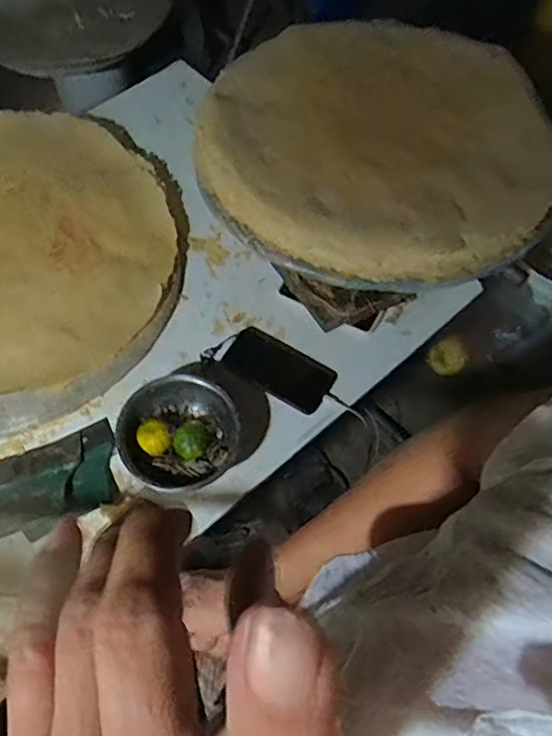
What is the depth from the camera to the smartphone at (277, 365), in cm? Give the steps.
Edge pixels: (233, 338), (331, 395)
True size parallel to the image plane ≈ 17.1 cm
Apparent size = √((331 - 233)² + (395 - 338)²) = 113 px
Focal length ≈ 590 px
Distance from the camera = focal length × true size / apparent size = 590 × 17.1 / 113 = 89.3 cm
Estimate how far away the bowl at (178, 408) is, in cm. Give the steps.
Edge pixels: (113, 432), (241, 432)
True size parallel to the image plane ≈ 17.6 cm
Apparent size = 241 - 113 = 128 px
Distance from the camera = focal length × true size / apparent size = 590 × 17.6 / 128 = 81.1 cm
